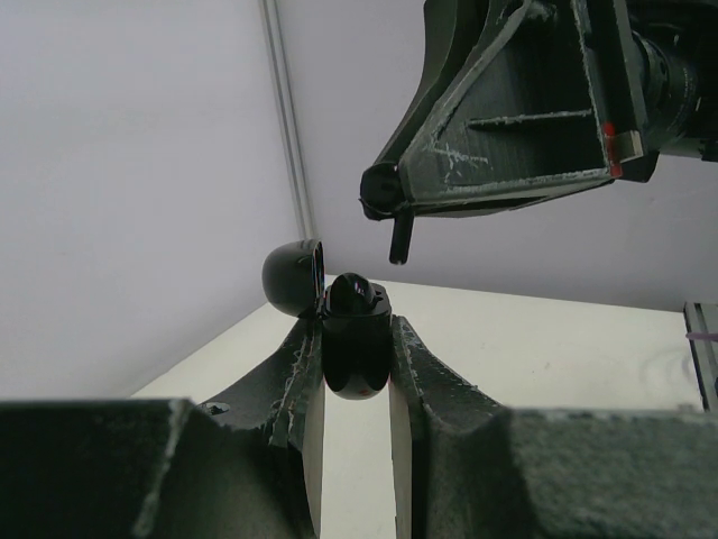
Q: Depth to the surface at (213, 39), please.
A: 0.739 metres
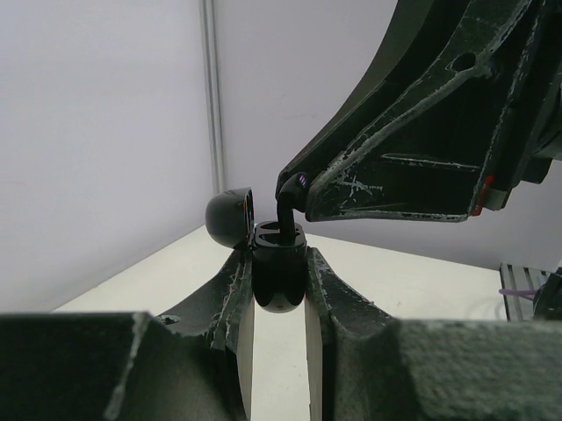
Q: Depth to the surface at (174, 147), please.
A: 0.821 metres
